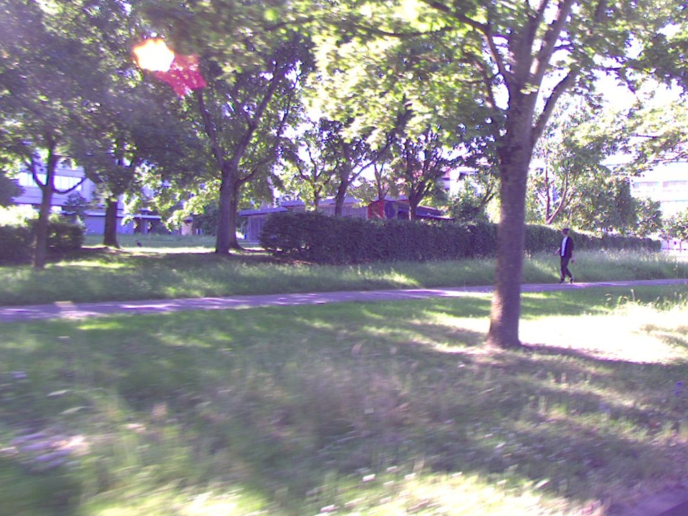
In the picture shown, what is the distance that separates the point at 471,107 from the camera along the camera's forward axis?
8170mm

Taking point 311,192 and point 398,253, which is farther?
point 311,192

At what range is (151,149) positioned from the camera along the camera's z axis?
18.7m

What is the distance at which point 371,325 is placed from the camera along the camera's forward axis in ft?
31.9

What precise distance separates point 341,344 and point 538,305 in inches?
239

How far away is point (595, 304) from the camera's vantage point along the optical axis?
13222 mm

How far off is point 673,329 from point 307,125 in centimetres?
3441

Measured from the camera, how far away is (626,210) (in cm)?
6759

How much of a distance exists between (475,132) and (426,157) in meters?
27.2

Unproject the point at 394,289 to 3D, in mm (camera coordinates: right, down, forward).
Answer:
(1293, 749, 16340)

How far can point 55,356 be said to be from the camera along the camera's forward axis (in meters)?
7.08

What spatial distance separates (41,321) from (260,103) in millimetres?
17121

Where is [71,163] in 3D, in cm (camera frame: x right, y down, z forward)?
(-626, -211, 1602)

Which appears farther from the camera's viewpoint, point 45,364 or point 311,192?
point 311,192

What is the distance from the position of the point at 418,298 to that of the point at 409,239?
15.5m

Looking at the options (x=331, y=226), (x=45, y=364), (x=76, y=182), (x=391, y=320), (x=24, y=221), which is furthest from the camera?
(x=24, y=221)

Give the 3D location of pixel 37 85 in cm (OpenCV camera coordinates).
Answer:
(-722, -397, 1651)

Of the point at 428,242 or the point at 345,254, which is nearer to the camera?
the point at 345,254

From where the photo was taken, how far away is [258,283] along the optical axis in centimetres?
1510

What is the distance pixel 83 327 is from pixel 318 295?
5.92 meters

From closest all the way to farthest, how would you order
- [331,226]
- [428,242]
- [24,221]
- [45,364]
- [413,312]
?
[45,364]
[413,312]
[331,226]
[24,221]
[428,242]

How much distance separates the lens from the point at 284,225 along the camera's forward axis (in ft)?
75.0

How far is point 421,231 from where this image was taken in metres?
29.2
